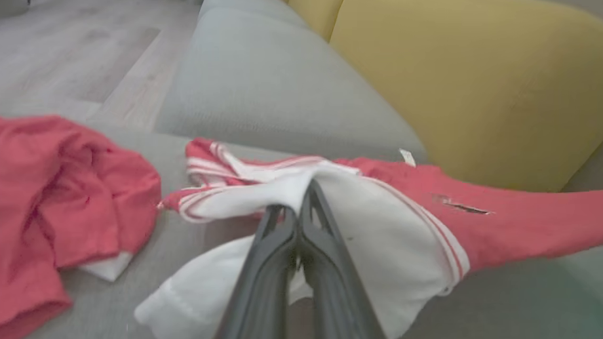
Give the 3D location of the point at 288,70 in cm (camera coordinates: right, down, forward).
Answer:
(-3.2, -23.8, 76.2)

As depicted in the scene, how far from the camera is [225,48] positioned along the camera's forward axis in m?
0.81

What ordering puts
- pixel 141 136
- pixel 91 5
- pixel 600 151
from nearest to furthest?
pixel 141 136 < pixel 600 151 < pixel 91 5

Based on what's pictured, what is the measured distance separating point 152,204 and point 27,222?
78 mm

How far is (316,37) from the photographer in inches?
53.19

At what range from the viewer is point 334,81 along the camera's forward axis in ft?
2.63

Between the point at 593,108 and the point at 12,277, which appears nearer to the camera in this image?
the point at 12,277

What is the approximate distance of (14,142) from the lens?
21.1cm

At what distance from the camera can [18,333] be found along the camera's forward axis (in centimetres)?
16.7

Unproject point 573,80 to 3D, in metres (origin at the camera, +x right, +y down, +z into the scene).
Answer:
(0.493, -0.160, 0.567)

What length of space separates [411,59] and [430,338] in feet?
2.63

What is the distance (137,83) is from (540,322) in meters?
1.46

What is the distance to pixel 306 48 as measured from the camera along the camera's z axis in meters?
1.03

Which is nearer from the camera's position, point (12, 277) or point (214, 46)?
point (12, 277)

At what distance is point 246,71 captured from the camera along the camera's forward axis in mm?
691

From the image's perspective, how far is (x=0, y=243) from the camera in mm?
186

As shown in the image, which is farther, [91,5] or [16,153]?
[91,5]

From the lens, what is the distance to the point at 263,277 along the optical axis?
0.07 m

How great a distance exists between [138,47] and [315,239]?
75.78 inches

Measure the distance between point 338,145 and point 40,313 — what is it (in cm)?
50.6

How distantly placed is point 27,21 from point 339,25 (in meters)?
1.58

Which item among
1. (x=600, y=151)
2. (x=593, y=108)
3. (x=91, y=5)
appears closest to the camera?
(x=593, y=108)

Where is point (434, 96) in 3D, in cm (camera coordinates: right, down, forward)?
(32.1, -17.7, 77.2)
